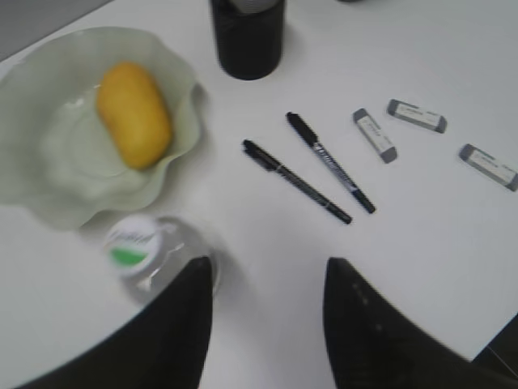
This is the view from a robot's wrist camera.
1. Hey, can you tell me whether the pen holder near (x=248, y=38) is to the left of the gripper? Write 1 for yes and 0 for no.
1
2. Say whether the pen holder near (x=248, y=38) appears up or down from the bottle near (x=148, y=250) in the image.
Up
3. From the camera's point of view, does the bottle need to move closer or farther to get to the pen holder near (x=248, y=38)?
Farther
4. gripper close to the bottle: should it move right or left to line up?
Left
